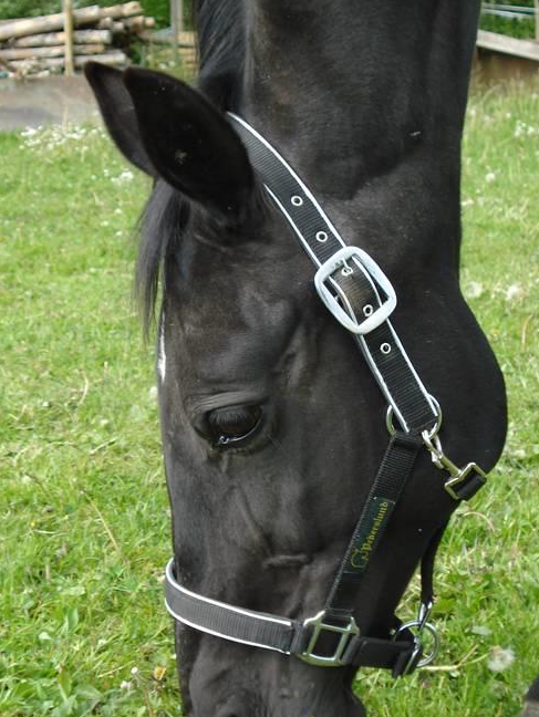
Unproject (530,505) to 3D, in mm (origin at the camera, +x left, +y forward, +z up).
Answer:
(-788, 3414, -443)

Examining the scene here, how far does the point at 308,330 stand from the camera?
1904mm

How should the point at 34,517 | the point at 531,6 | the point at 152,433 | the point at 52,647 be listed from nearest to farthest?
the point at 52,647
the point at 34,517
the point at 152,433
the point at 531,6

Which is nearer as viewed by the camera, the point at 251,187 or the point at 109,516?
the point at 251,187

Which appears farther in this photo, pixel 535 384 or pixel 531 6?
pixel 531 6

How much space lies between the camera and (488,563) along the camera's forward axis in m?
3.11

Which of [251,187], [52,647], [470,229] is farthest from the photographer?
[470,229]

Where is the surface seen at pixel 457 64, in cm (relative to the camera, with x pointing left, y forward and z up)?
(-35, 212, 55)

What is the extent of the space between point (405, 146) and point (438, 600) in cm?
134

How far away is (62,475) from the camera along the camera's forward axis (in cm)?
364

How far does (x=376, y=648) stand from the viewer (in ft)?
6.66

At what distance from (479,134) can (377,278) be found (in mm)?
8382

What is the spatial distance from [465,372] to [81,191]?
701 centimetres

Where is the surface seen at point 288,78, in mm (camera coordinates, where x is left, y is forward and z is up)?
(-32, 1944, 485)

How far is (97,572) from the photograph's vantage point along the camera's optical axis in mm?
3052

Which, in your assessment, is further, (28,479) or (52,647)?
(28,479)

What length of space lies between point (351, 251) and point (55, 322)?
12.0 feet

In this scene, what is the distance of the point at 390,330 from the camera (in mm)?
1907

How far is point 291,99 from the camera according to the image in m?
1.94

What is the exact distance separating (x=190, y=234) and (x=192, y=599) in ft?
2.13

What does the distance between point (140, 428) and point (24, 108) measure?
355 inches

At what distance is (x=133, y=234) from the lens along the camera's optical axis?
6.65 feet

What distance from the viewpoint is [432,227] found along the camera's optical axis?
2012 mm
